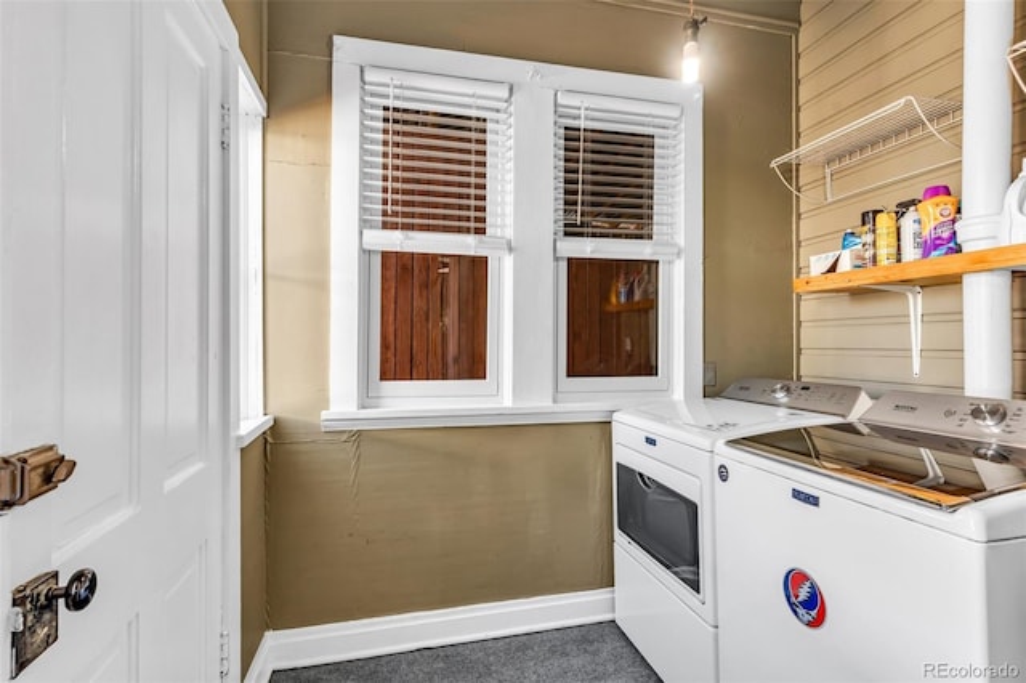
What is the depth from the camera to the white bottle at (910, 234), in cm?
179.2
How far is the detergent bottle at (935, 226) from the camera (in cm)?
169.2
